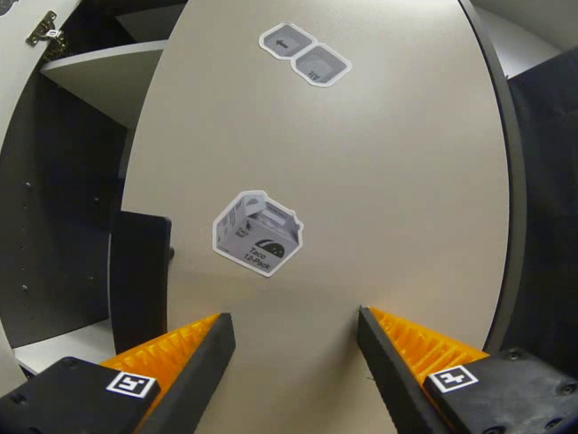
the stickers aperture needed: 44mm
depth reading for the stickers: 144mm
